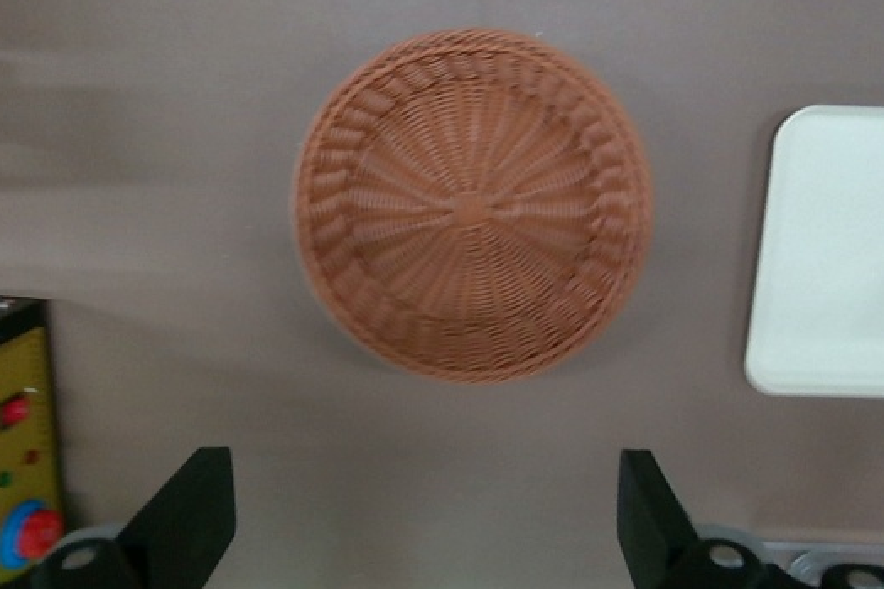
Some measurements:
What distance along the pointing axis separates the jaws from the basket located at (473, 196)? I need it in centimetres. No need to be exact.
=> 42 centimetres along the approach axis.
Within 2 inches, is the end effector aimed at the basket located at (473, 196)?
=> Yep.
